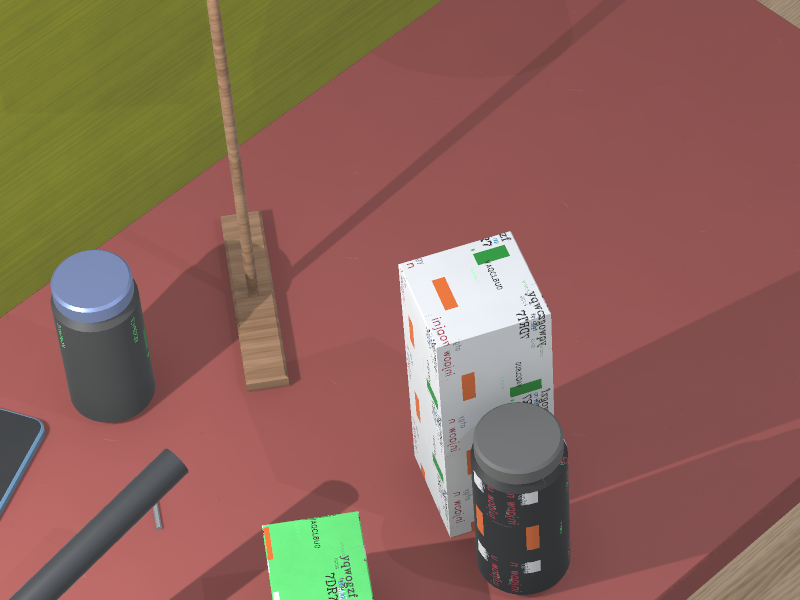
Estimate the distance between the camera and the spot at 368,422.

2.31 m

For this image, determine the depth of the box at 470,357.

2.11 m

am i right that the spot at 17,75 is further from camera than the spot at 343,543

yes

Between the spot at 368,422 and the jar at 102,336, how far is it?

0.20 m

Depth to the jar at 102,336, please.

2.25 m

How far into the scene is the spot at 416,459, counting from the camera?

2.29 m

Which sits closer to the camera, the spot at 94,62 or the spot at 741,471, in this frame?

the spot at 741,471

